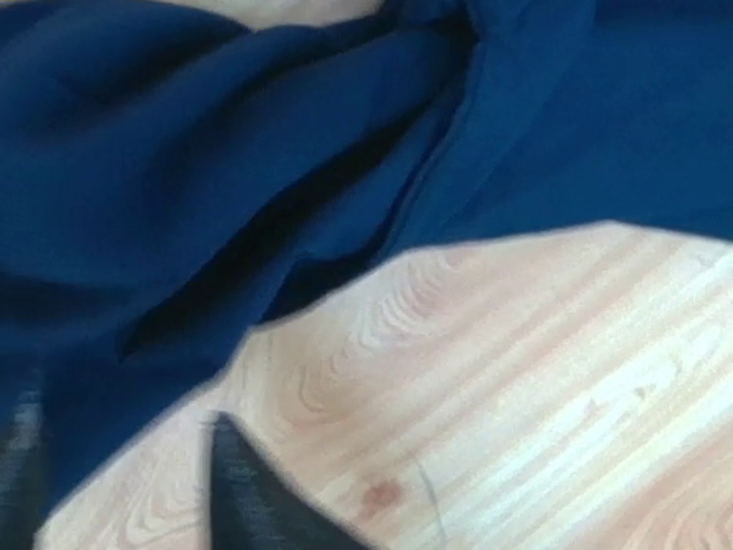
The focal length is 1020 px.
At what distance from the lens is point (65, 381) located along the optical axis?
316mm

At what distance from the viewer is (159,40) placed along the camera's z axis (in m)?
0.32

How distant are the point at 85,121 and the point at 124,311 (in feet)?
0.20

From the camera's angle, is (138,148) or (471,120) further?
(471,120)

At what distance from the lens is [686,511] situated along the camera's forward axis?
42.0 centimetres

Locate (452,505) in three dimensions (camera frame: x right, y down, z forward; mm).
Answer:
(30, 87, 400)

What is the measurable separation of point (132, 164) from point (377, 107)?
0.257 ft

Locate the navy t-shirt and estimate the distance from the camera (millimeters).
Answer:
(148, 176), 309 millimeters

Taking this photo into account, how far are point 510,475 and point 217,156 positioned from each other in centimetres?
17.4

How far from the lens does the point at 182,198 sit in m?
0.31

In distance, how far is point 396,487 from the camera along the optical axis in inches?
15.51

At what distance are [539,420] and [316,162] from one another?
13.8cm

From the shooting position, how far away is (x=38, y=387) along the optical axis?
313mm

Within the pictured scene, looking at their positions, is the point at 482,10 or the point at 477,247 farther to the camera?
the point at 477,247

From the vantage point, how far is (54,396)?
12.47 inches

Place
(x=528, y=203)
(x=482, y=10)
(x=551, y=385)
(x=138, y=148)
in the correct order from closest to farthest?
1. (x=138, y=148)
2. (x=482, y=10)
3. (x=528, y=203)
4. (x=551, y=385)

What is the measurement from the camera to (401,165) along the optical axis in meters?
0.33

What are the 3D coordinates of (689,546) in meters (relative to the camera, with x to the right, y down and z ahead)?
(0.120, 0.104, 0.426)
